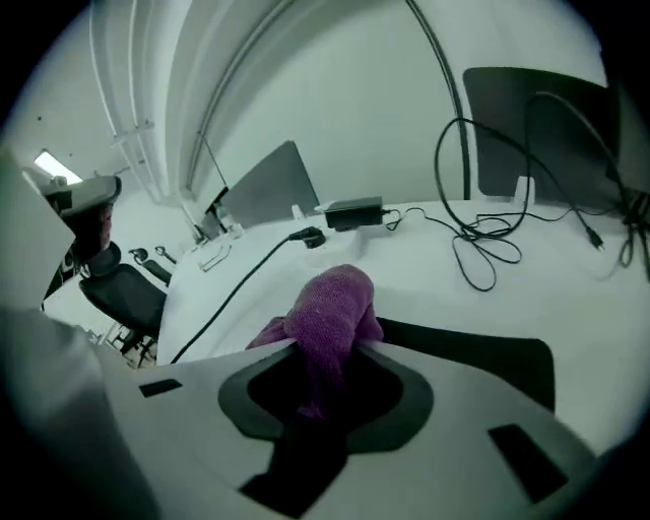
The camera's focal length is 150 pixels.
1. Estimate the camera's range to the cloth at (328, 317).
8.8 cm
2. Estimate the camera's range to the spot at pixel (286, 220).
63.0 cm
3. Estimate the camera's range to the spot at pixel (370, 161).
54.2 cm
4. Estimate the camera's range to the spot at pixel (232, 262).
47.0 cm
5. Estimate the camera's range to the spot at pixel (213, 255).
69.5 cm
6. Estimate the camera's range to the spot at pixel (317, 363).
7.9 cm
